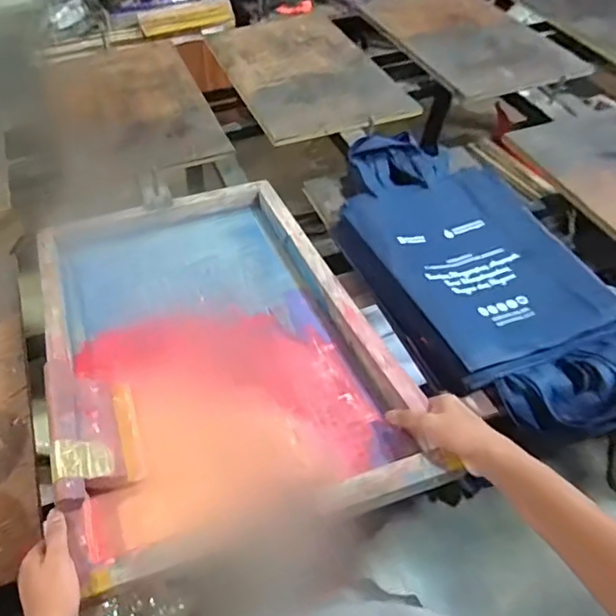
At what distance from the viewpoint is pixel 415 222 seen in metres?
1.008

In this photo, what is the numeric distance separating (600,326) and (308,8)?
2.283 metres

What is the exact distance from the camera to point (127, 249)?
88.2 cm

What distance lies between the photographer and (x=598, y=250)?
6.489 ft

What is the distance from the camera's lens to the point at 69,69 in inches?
57.16

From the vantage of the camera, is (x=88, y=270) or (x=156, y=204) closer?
(x=88, y=270)

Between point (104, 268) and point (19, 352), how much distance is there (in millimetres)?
207

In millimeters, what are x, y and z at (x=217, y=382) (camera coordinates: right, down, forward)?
(-134, 107, 701)

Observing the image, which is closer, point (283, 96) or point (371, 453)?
point (371, 453)

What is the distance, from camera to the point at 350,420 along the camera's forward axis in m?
0.670

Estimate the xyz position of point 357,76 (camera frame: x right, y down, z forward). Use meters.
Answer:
(0.127, -0.680, 1.532)

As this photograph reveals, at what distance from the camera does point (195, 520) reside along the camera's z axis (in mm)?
570

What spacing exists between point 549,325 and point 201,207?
64.3cm

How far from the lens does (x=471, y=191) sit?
42.77 inches

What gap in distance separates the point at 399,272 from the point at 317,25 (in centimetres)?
104.2

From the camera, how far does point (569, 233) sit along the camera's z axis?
200.0cm

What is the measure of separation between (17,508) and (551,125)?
1.432 meters

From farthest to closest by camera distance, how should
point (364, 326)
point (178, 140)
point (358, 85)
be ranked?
point (358, 85)
point (178, 140)
point (364, 326)

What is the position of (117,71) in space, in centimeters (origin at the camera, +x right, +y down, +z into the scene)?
(-56.3, -69.0, 139.7)

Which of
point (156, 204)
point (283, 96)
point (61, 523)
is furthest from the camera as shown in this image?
point (283, 96)

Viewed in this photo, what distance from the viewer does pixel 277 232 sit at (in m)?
0.960

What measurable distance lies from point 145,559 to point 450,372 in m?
0.528
